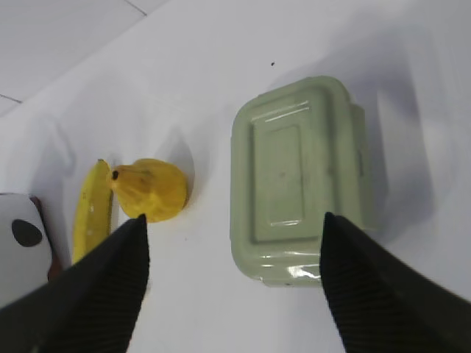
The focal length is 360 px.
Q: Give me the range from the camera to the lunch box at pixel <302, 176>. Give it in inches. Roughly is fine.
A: I'd say 10 in.
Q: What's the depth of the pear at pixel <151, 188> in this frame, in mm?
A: 354 mm, roughly.
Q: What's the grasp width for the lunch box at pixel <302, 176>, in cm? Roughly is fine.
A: Around 11 cm across.
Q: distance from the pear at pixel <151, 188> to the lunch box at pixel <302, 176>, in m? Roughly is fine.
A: roughly 0.17 m
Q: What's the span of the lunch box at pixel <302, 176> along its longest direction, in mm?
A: Estimated 151 mm.
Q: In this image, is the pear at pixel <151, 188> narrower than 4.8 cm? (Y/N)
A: N
